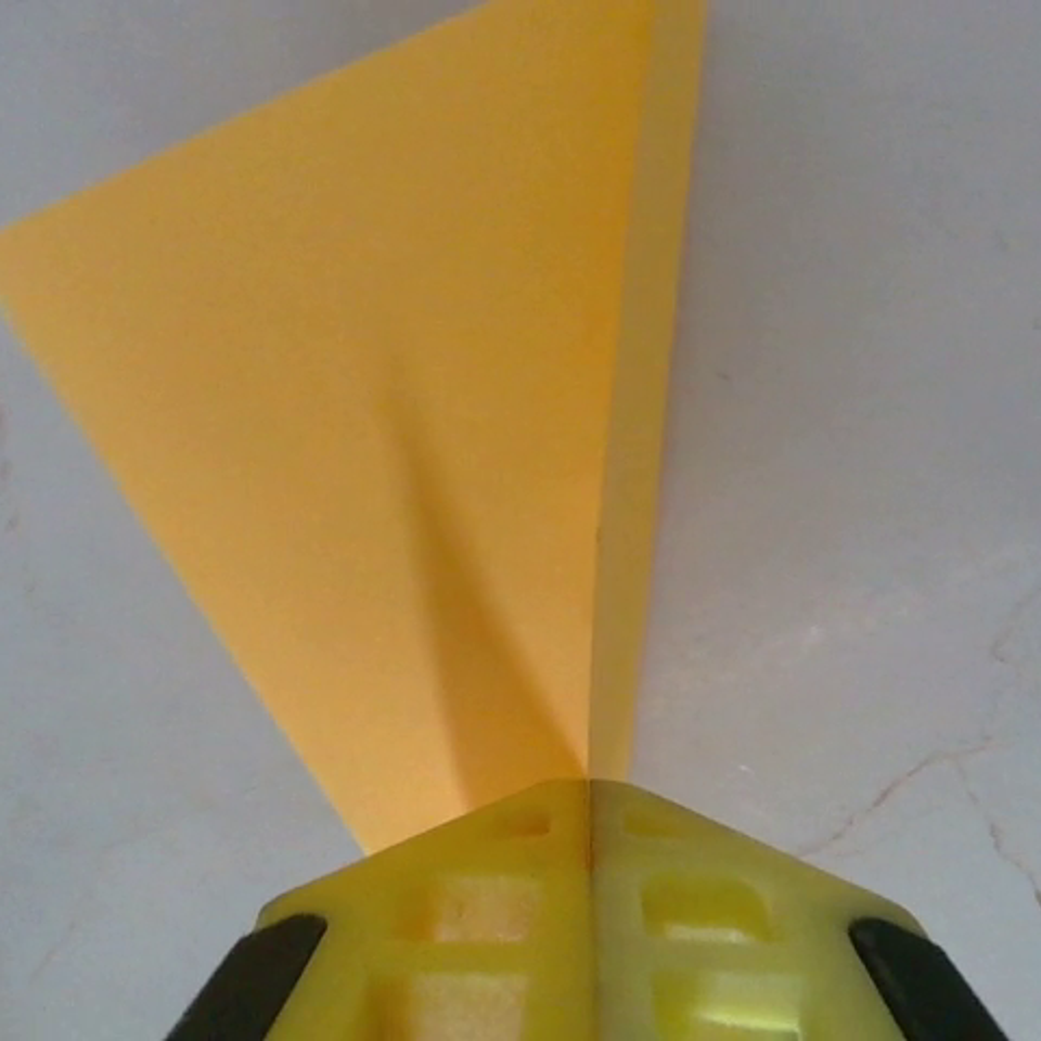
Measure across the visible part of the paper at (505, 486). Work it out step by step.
Actual size ≈ 10.7 cm
Edge pixels: (312, 82), (628, 743)
Size in the image = sqrt((628 - 312)^2 + (743 - 82)^2) = 733 px
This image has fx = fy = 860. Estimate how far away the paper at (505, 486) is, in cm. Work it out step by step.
Distance from the camera = focal length * actual size / size in the image = 860 * 10.7 / 733 = 12.6 cm
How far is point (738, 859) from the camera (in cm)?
7.3
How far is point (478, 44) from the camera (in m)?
0.10
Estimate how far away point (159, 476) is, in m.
0.13
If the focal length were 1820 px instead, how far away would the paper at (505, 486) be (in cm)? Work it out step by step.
Distance from the camera = focal length * actual size / size in the image = 1820 * 10.7 / 733 = 26.6 cm
